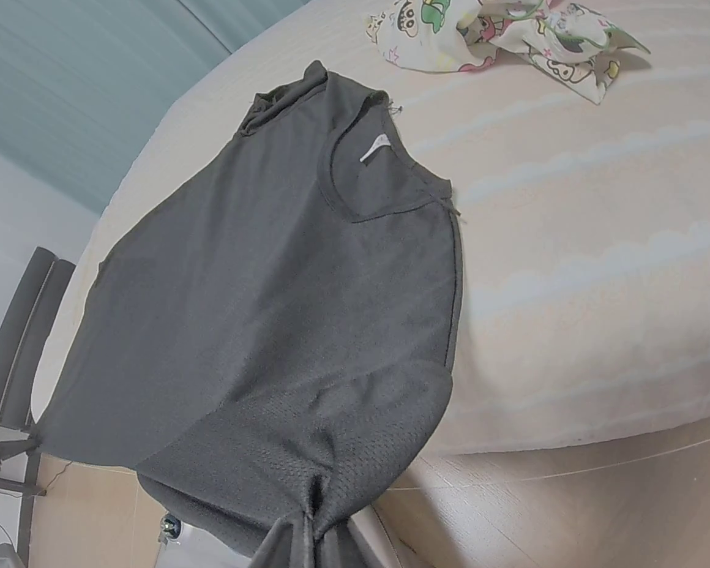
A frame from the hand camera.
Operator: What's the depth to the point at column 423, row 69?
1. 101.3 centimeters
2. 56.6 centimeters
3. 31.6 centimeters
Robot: 3. 31.6 centimeters
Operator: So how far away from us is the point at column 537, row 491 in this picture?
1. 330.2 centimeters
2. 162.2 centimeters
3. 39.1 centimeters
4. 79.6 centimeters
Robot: 3. 39.1 centimeters
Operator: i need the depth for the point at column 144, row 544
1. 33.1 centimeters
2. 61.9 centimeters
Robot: 2. 61.9 centimeters
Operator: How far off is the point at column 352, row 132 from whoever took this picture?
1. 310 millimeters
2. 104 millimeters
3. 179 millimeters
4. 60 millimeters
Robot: 1. 310 millimeters
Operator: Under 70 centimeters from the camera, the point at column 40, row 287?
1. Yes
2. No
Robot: 2. No
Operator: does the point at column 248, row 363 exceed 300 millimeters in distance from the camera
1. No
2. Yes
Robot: 1. No
